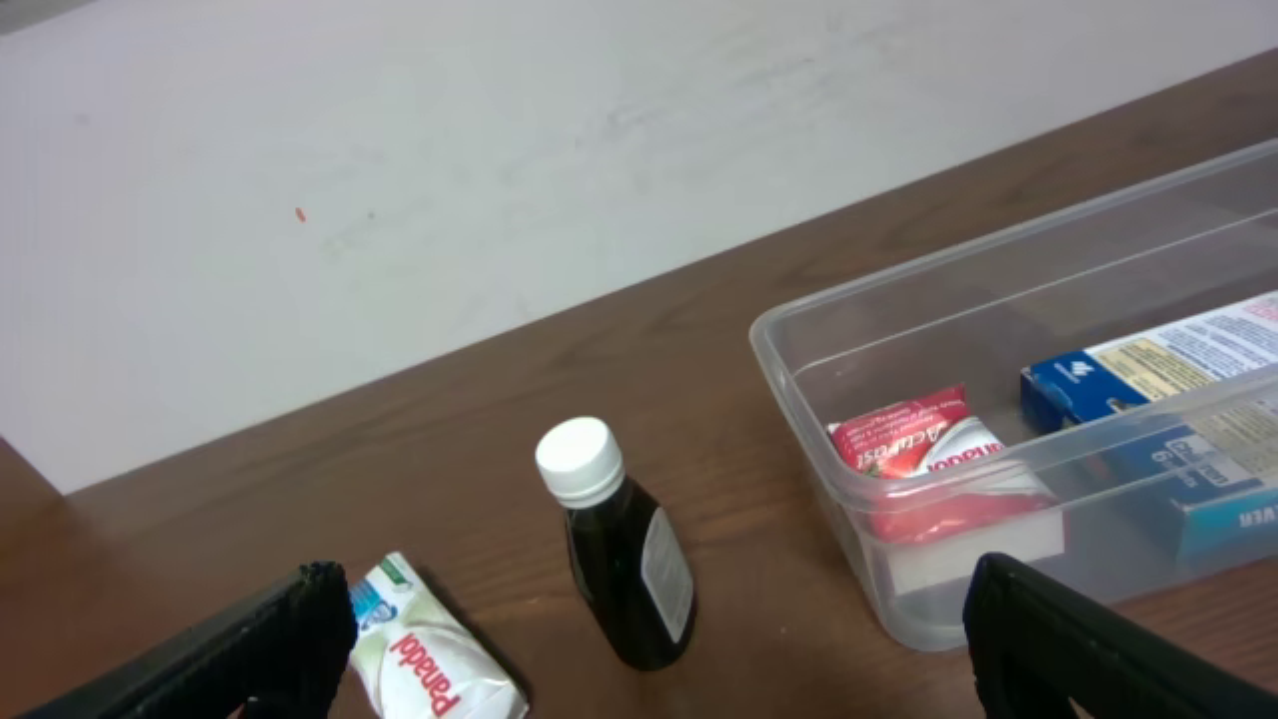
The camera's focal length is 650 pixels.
Operator: Judging by true size rather than image size, which is smaller: the dark bottle near (628, 560) or the white cap near (580, 452)?
Robot: The white cap
Operator: To bring the white packet near (432, 678) to the dark bottle near (628, 560), is the motion to the right or to the left in the image?
Robot: Right
Operator: Using the white packet near (432, 678) as the origin, is the dark bottle near (628, 560) up or down along the image's vertical axis?
Robot: Up
Operator: In this photo, which way must the white cap near (580, 452) travel vertically to reach the dark bottle near (628, 560): up or down?
Robot: Down
